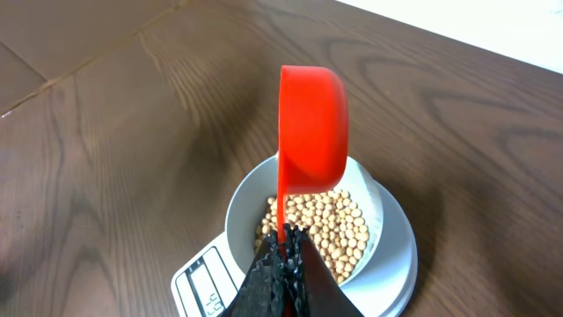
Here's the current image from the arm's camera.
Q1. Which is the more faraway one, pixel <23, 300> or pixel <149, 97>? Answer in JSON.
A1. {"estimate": "pixel <149, 97>"}

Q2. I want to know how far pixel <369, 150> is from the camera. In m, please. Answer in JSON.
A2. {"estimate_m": 0.327}

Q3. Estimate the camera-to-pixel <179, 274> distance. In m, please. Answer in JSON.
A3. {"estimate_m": 0.291}

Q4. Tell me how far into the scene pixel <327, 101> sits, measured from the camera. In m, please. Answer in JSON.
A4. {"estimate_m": 0.114}

